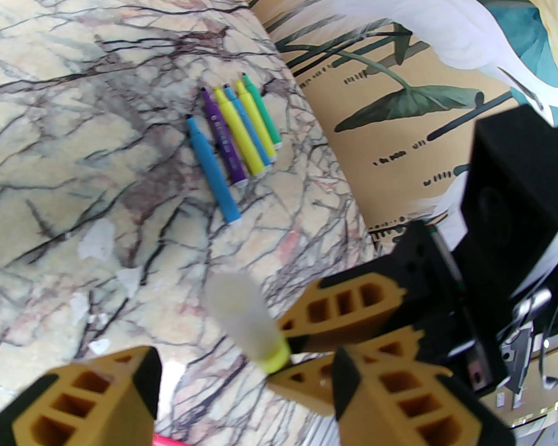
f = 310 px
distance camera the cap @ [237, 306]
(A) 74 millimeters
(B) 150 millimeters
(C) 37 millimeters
A
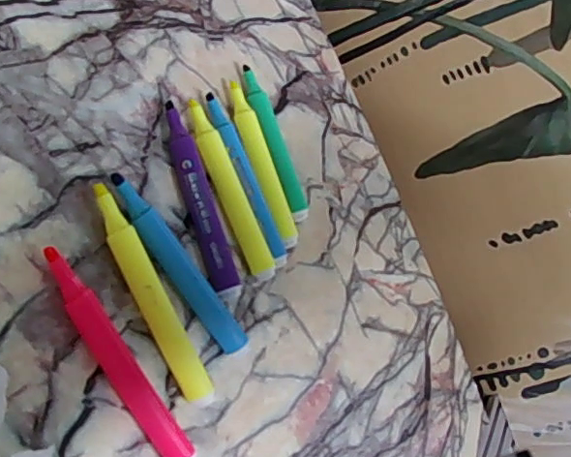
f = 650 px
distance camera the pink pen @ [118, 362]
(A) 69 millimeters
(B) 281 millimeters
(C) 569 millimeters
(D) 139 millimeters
B
